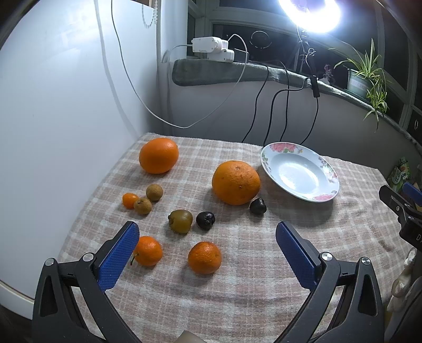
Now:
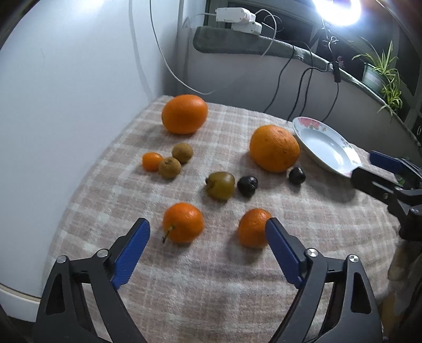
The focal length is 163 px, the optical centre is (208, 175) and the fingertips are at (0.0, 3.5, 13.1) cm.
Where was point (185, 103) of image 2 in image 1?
[156, 146]
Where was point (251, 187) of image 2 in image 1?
[206, 222]
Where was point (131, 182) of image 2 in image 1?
[114, 217]
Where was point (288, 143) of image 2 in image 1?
[244, 179]
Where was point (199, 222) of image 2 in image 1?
[157, 252]
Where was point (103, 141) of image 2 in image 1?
[92, 181]
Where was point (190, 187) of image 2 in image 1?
[158, 222]
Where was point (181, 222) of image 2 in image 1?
[142, 251]
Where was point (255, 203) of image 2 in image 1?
[211, 235]
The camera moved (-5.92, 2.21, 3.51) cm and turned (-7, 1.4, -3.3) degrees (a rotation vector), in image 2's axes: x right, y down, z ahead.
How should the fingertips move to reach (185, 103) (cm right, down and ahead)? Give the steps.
In image 1: (156, 146)
Lens distortion: small
Corrected for the turn = (156, 146) rotated by (7, -1.4, 3.3) degrees = (152, 121)
Parallax in x = 152 - 185 = -33 px
Pixels from centre = 152 - 208 = -56 px
Depth = (focal length × move right - pixels from centre × move ahead) / parallax = (163 × (-5.92) - (-56) × 3.51) / (-33) = (-964.96 - (-196.56)) / (-33) = -768.4 / (-33) = 23.3 cm
Right of the camera ≈ -3.6 cm
Down from the camera ≈ -11.2 cm
From the fingertips = (right, down, depth) - fingertips = (-3.6, -11.2, 23.3) - (0.0, 3.5, 13.1) = (-3.6, -14.7, 10.2) cm
Between the fingers? no
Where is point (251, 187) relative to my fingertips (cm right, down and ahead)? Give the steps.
In image 1: (206, 222)
Lens distortion: small
Corrected for the turn = (206, 222) rotated by (7, -1.4, 3.3) degrees = (200, 201)
Parallax in x = 200 - 251 = -51 px
Pixels from centre = 200 - 208 = -8 px
Depth = (focal length × move right - pixels from centre × move ahead) / parallax = (163 × (-5.92) - (-8) × 3.51) / (-51) = (-964.96 - (-28.08)) / (-51) = -936.88 / (-51) = 18.4 cm
Right of the camera ≈ 5.1 cm
Down from the camera ≈ 1.4 cm
From the fingertips = (right, down, depth) - fingertips = (5.1, 1.4, 18.4) - (0.0, 3.5, 13.1) = (5.1, -2.1, 5.3) cm
Between the fingers? no
